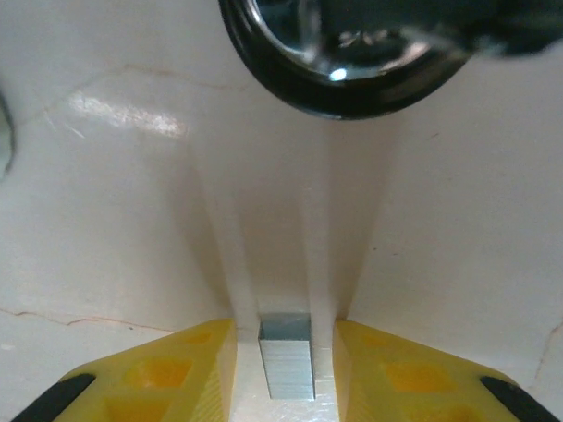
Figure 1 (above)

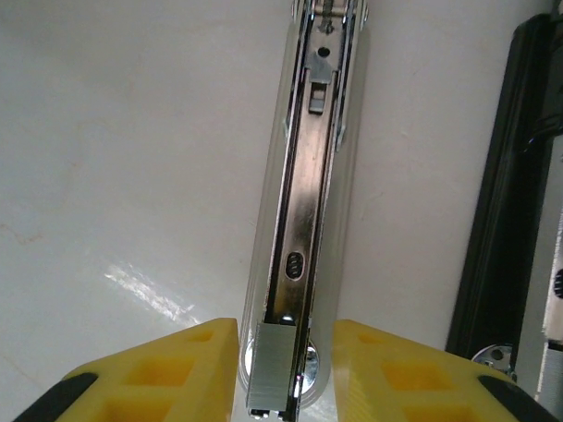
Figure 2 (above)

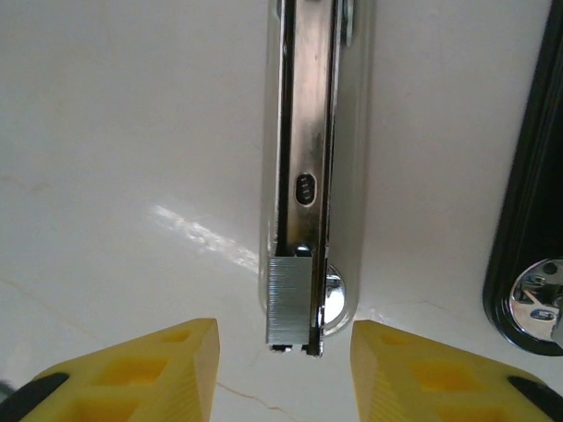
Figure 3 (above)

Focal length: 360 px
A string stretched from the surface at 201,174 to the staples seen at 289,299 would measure 6.2 centimeters.
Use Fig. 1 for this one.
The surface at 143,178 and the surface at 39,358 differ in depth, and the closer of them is the surface at 143,178.
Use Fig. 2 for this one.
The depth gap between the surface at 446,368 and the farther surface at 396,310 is 7.6 centimeters.
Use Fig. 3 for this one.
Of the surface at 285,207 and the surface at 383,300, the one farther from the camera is the surface at 383,300.
